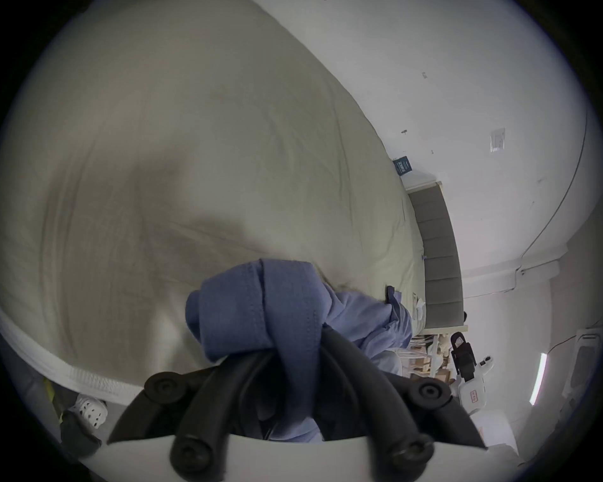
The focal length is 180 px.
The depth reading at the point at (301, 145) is 26.9 centimeters.
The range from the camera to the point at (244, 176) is 18.1 centimeters.
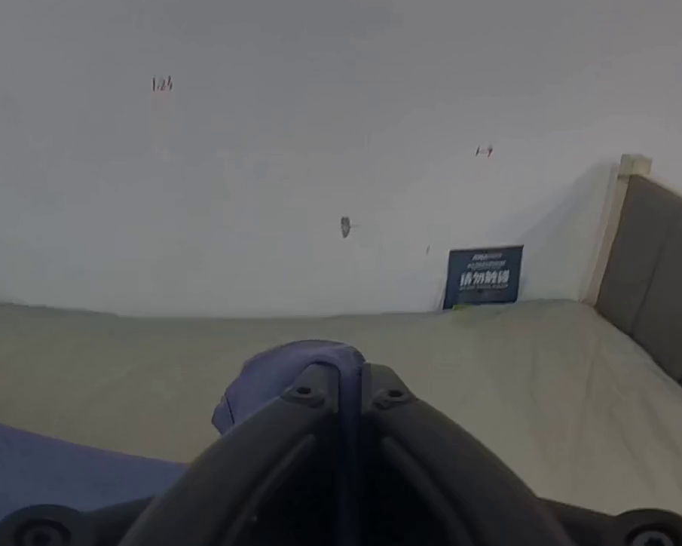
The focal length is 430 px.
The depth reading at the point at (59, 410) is 59.1 centimeters.
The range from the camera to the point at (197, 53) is 64.6 centimeters.
